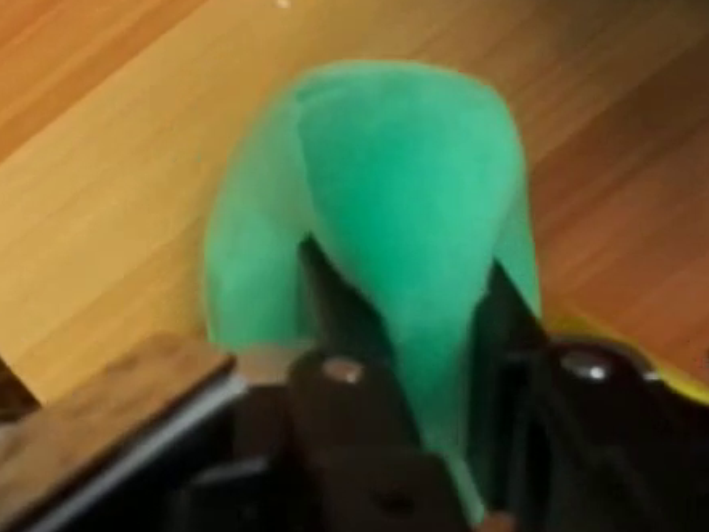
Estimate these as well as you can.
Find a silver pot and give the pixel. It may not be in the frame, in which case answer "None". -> None
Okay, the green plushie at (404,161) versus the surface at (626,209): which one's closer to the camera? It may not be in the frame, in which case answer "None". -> green plushie at (404,161)
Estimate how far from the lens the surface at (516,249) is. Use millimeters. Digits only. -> 168
